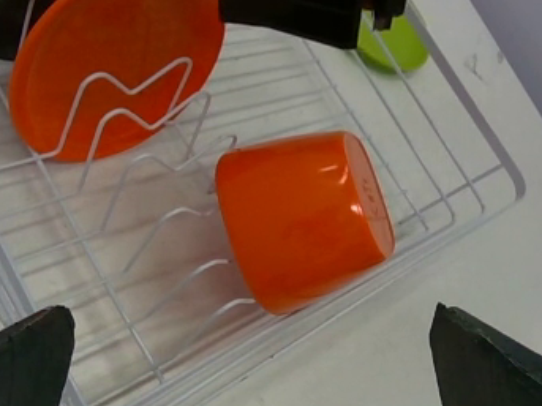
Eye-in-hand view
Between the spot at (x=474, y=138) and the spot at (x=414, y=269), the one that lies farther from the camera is the spot at (x=474, y=138).
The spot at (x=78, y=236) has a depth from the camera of 40.0 centimetres.
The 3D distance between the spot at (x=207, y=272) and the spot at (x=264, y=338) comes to 6.3 centimetres.
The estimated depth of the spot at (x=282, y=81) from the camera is 58.0 centimetres.
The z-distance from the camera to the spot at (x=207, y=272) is 44.0 centimetres.
